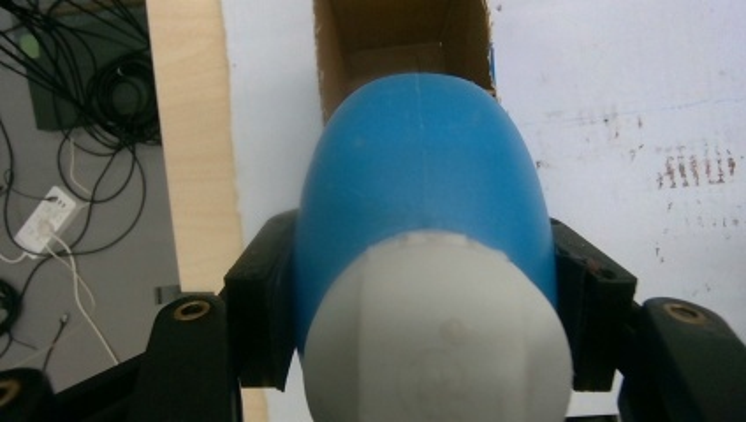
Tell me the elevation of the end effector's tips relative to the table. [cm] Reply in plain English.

The tips are 28.3 centimeters up.

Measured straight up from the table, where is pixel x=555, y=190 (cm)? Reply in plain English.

It's 0.0 centimeters up.

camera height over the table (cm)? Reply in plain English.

The camera is at 39.6 centimeters.

